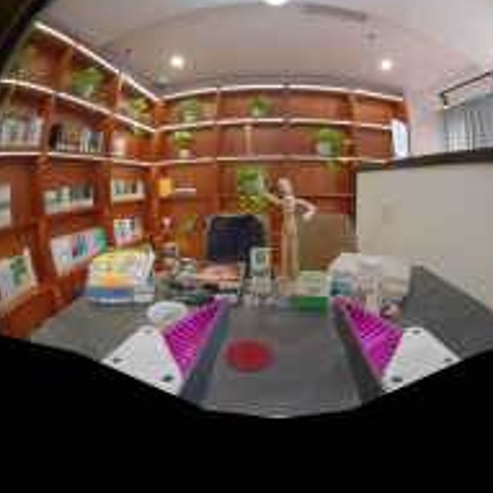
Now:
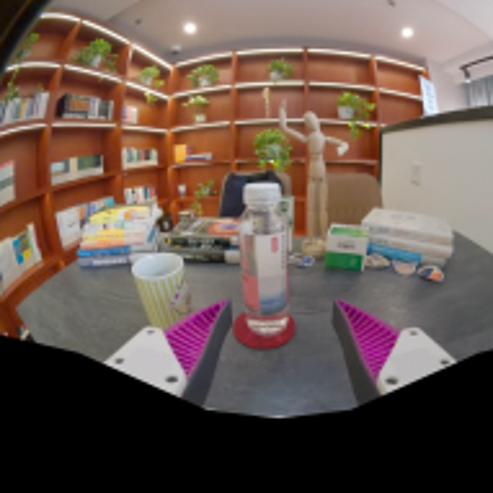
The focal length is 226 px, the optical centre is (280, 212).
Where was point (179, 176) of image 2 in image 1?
[164, 210]
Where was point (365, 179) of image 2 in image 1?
[339, 218]
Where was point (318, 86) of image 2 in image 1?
[298, 122]
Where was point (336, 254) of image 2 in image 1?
[305, 297]
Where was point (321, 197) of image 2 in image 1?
[293, 249]
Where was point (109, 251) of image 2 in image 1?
[114, 291]
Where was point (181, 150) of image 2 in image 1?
[166, 184]
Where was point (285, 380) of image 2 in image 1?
[265, 391]
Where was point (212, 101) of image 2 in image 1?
[197, 137]
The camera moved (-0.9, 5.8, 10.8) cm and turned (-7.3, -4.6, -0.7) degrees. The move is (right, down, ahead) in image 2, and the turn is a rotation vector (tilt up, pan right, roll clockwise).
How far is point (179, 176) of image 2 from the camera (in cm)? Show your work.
Match in image 1: (164, 210)
Lens distortion: too large to triangulate
Depth ~ 275.2 cm
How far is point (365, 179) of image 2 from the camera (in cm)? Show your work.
Match in image 1: (339, 218)
Lens distortion: too large to triangulate
Depth ~ 114.3 cm
